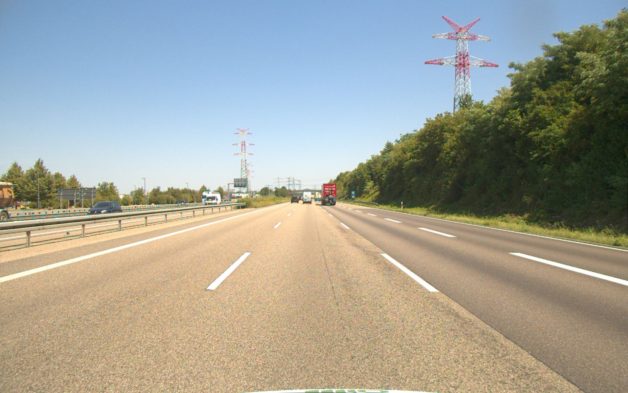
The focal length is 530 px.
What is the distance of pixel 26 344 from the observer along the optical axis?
5.64 m

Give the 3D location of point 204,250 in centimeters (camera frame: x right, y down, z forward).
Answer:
(-336, 160, 1551)

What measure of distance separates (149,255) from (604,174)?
22.6 metres

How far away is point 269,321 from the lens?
22.0 feet

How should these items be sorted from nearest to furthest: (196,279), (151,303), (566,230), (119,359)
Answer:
(119,359)
(151,303)
(196,279)
(566,230)

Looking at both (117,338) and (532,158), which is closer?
(117,338)

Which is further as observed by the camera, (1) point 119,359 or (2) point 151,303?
(2) point 151,303

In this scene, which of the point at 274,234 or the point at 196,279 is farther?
the point at 274,234

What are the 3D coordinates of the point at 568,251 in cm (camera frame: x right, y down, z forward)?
(742, 163, 1567)

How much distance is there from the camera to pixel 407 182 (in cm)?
7563

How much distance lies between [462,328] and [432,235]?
615 inches

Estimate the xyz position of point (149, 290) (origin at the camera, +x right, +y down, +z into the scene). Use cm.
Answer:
(-285, 155, 887)

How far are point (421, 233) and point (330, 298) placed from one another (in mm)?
15429

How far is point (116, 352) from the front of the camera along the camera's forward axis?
536 centimetres

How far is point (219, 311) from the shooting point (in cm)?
725

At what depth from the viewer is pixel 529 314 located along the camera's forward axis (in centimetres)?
719

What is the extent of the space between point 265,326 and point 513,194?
115 ft

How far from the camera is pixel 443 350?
17.9 feet

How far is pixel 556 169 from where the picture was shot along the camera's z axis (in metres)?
31.8

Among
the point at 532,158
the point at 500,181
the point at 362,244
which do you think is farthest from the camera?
the point at 500,181

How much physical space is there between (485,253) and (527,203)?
865 inches

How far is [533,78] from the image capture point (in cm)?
3653

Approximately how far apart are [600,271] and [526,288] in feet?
10.0
